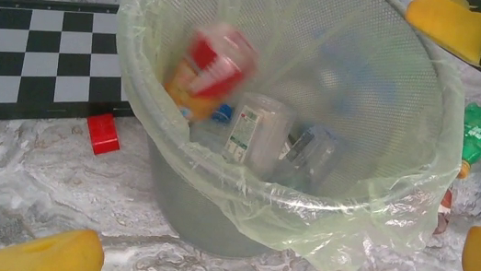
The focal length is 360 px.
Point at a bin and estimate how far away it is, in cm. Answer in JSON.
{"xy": [193, 214], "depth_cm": 43.6}
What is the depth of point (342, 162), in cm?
42.9
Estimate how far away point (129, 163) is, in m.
0.478
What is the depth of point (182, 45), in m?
0.337
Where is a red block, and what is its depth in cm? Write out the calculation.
Position in the image: (103, 134)
Edge pixels: (99, 115), (107, 152)
Span in pixels = √((107 - 99)² + (152 - 115)²) = 38 px
Actual span ≈ 5.1 cm
Distance from the camera = focal length · actual span / span in pixels = 360 · 5.1 / 38 = 48.3 cm
